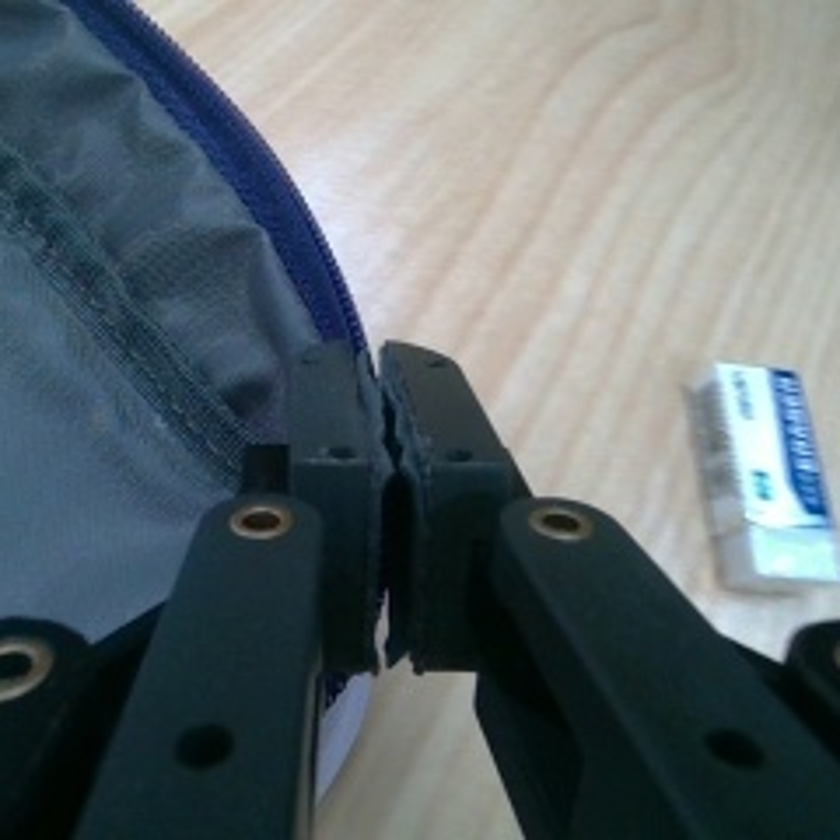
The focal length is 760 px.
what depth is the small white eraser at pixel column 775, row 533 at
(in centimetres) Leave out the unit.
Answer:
13.7
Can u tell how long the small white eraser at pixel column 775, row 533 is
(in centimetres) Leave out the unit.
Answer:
4.4
